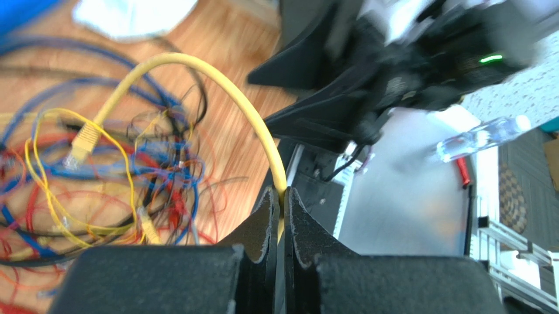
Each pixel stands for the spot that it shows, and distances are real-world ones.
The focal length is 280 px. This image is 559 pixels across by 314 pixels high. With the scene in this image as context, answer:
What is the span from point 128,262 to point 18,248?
0.426 metres

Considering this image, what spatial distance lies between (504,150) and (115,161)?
291.7cm

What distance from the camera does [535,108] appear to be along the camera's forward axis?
205.6 centimetres

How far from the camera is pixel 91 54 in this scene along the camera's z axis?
0.429 metres

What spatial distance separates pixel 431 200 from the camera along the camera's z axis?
655mm

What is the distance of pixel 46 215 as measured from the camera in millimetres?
349

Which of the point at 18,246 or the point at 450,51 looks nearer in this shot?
the point at 450,51

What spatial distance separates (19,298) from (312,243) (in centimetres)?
41.0

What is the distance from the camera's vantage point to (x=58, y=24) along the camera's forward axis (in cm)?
42.1

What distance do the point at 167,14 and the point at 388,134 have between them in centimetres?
51.4

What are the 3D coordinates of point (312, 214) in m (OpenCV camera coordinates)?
(0.053, 0.098, 0.507)

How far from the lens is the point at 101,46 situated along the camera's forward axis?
439 millimetres

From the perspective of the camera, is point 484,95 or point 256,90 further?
point 484,95

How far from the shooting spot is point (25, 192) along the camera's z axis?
1.136ft

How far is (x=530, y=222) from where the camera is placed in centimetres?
222.4

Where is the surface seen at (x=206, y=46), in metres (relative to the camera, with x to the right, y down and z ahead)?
(-0.143, -0.211, 0.522)

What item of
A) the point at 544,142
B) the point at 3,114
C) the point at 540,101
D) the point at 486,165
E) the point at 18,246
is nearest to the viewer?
the point at 18,246
